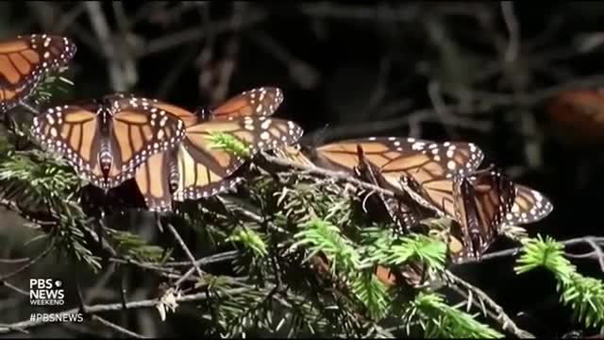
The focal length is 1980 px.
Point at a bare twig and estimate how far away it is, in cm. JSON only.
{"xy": [188, 254], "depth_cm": 70.0}
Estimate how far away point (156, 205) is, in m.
0.64
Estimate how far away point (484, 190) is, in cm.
66.3
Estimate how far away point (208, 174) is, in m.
0.65
